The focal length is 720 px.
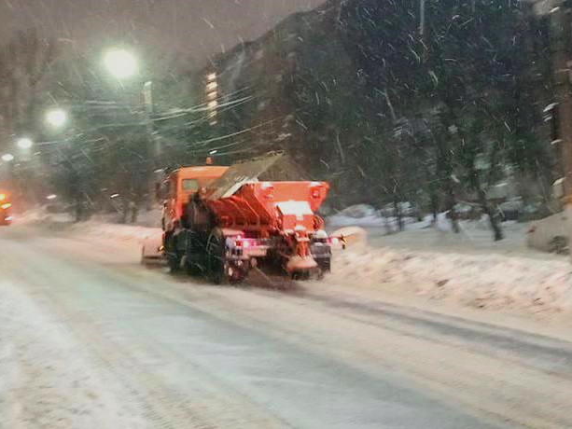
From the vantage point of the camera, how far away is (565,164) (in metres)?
12.1

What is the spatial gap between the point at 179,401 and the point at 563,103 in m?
9.09

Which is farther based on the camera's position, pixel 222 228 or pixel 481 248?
pixel 481 248

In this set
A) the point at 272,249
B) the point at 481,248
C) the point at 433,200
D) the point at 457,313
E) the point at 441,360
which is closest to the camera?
the point at 441,360

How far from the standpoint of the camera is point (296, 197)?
47.8ft

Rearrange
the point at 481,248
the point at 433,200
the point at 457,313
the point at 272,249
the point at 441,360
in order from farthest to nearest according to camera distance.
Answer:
1. the point at 433,200
2. the point at 481,248
3. the point at 272,249
4. the point at 457,313
5. the point at 441,360

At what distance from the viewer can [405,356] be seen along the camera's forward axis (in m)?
7.73

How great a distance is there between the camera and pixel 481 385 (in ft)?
21.4

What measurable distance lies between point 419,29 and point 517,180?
711cm

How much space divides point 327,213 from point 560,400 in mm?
29902

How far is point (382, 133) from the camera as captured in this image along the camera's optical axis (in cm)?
2850

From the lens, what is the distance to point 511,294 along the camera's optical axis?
11.1 m

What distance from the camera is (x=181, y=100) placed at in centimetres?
3918

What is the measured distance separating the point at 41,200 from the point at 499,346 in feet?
216

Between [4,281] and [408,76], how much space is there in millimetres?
16154

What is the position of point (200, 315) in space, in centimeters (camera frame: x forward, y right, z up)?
(1075, -129, -152)

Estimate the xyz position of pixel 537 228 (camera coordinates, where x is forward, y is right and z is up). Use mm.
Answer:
(20040, 7040, -379)

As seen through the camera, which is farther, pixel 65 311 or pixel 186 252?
pixel 186 252

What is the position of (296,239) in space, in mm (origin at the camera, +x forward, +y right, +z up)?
(13976, 201, -483)

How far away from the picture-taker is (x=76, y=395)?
6.15m

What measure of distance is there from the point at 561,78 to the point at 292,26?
27.5 m

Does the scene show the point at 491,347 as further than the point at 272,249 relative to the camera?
No

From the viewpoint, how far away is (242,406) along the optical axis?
6017 millimetres
